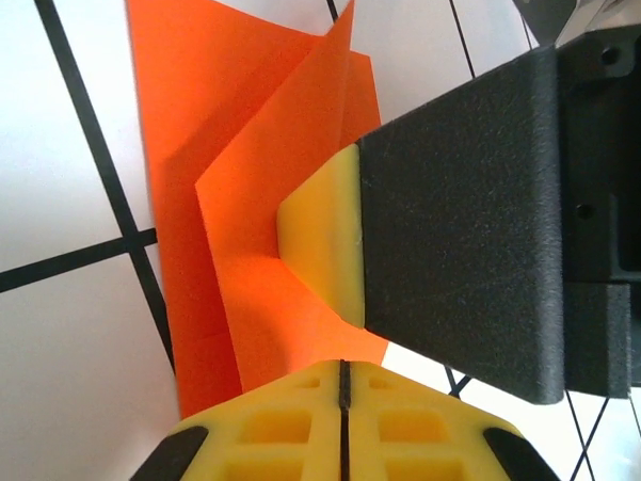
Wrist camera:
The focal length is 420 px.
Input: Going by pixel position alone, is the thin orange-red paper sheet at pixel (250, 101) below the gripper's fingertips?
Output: No.
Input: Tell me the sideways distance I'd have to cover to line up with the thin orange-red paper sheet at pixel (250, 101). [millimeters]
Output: In the left-right direction, the thin orange-red paper sheet at pixel (250, 101) is displaced from the claw by 30 mm left.
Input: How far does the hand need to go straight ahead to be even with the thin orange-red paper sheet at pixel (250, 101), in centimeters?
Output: To be level with the thin orange-red paper sheet at pixel (250, 101), the gripper must still advance 6.6 cm.
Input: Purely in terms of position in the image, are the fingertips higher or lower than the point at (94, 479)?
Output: The fingertips are higher in the image.
